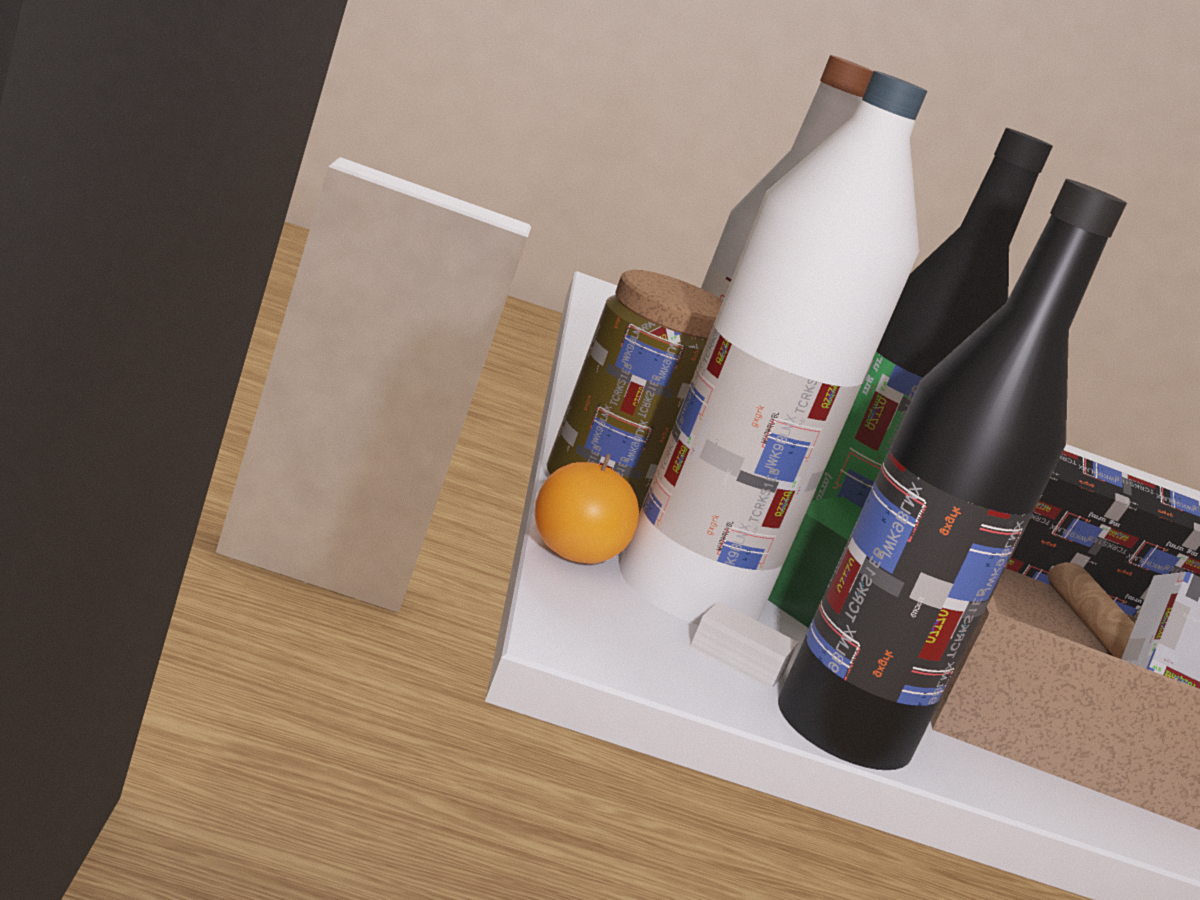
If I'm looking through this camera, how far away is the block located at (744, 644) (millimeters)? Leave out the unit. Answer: 822
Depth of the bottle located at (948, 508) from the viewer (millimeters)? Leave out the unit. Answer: 729
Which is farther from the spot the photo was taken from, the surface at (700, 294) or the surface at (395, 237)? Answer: surface at (395, 237)
